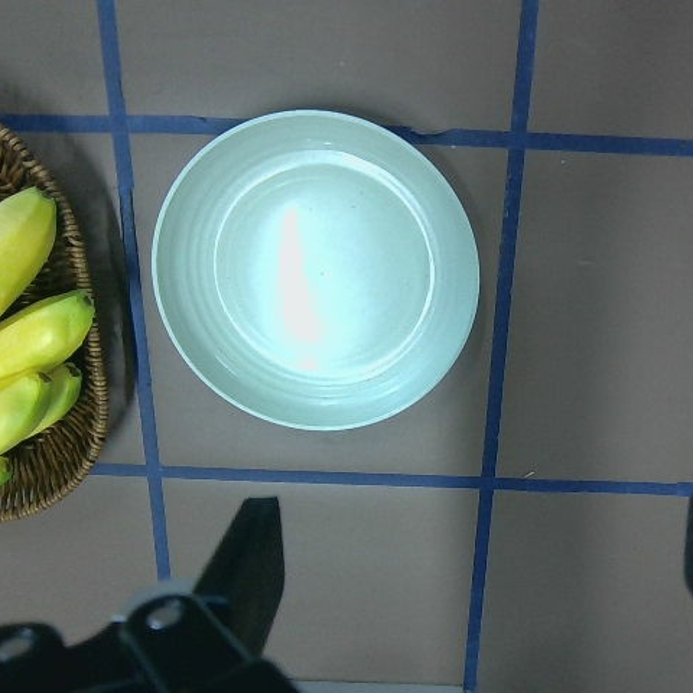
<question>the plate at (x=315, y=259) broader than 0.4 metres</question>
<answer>No</answer>
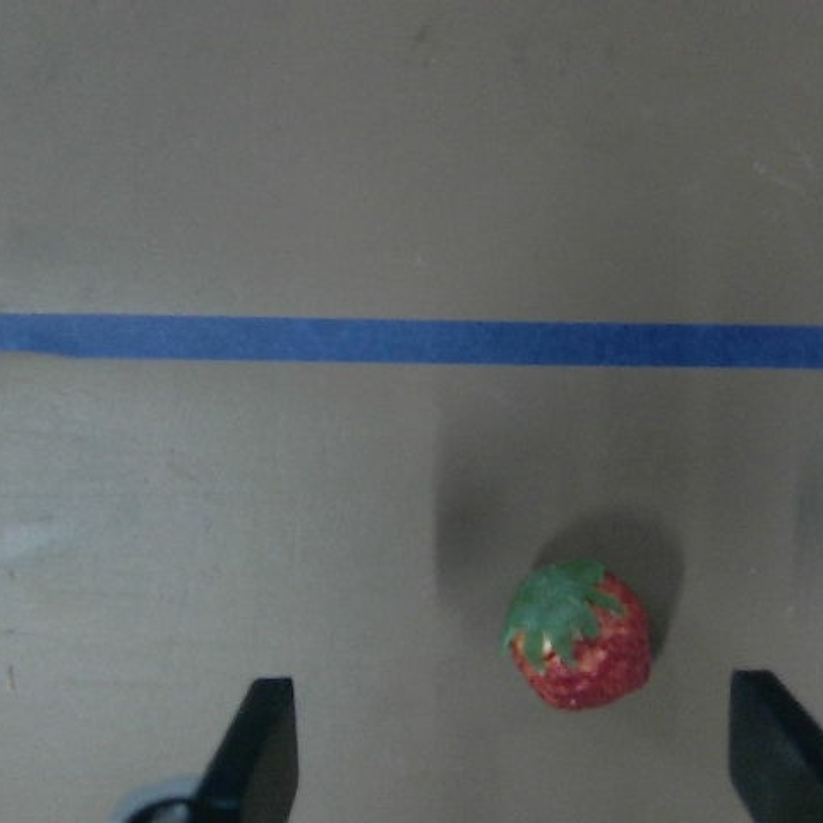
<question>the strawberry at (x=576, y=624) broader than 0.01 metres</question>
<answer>Yes</answer>
